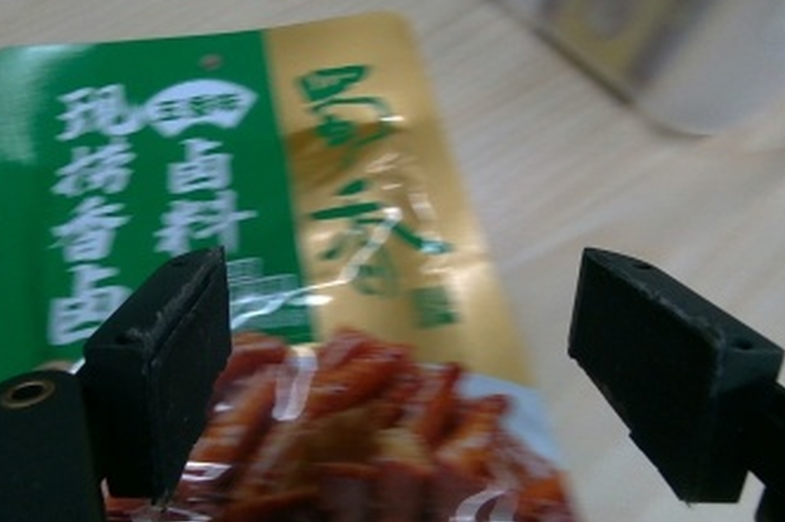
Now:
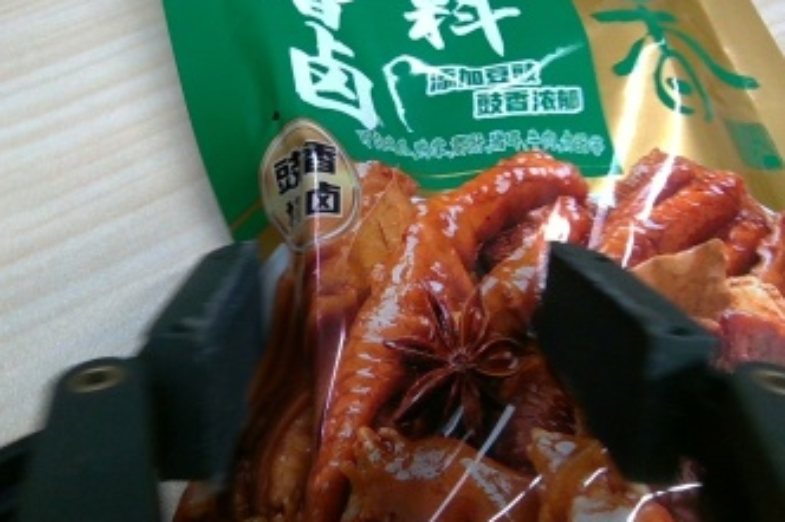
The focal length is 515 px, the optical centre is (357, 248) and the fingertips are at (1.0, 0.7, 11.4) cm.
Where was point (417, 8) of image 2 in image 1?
[164, 226]
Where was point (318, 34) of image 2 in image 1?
[79, 275]
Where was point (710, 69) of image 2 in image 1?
[408, 244]
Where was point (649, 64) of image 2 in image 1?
[351, 252]
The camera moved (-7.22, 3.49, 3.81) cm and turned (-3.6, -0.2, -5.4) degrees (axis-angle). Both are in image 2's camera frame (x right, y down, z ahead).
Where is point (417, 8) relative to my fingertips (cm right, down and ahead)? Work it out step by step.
Match in image 1: (164, 226)
Lens distortion: small
Corrected for the turn = (164, 226) rotated by (3.6, 0.2, 5.4) degrees = (169, 175)
Disparity in x = 169 − 417 = -248 px
Pixels from centre = 169 − 357 = -188 px
Depth = (focal length × move right − pixels from centre × move ahead) / disparity = (515 × (-7.22) − (-188) × 3.81) / (-248) = (-3718.3 − (-716.28)) / (-248) = -3002.02 / (-248) = 12.1 cm
Right of the camera = (x − centre x) × depth / focal length = (417 − 357) × 12.1 / 515 = 1.4 cm
Down from the camera = (y − centre y) × depth / focal length = (8 − 248) × 12.1 / 515 = -5.6 cm
Offset = (right, down, depth) − fingertips = (1.4, -5.6, 12.1) − (1.0, 0.7, 11.4) = (0.4, -6.3, 0.7) cm
Would closing now pinch that exact spot? no
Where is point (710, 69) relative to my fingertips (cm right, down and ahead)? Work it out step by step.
Match in image 1: (408, 244)
Lens distortion: small
Corrected for the turn = (408, 244) rotated by (3.6, 0.2, 5.4) degrees = (412, 217)
Disparity in x = 412 − 710 = -298 px
Pixels from centre = 412 − 357 = 55 px
Depth = (focal length × move right − pixels from centre × move ahead) / disparity = (515 × (-7.22) − 55 × 3.81) / (-298) = (-3718.3 − 209.55) / (-298) = -3927.85 / (-298) = 13.2 cm
Right of the camera ≈ 9.2 cm
Down from the camera ≈ -4.6 cm
Offset = (right, down, depth) − fingertips = (9.2, -4.6, 13.2) − (1.0, 0.7, 11.4) = (8.2, -5.3, 1.8) cm
Would closing now pinch that exact spot? no
